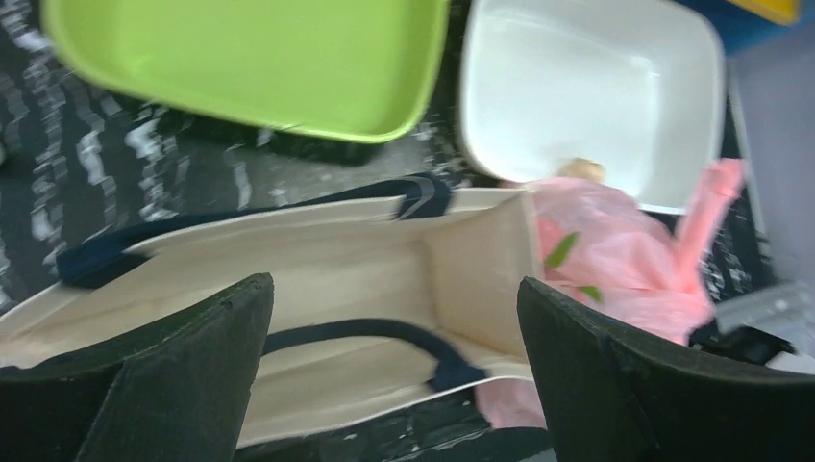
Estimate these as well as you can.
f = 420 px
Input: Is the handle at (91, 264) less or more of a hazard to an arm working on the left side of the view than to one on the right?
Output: more
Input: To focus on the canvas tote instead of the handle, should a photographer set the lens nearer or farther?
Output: farther
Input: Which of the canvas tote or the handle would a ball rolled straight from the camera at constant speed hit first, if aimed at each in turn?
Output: the handle
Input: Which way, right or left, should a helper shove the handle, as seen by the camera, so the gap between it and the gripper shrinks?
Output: right
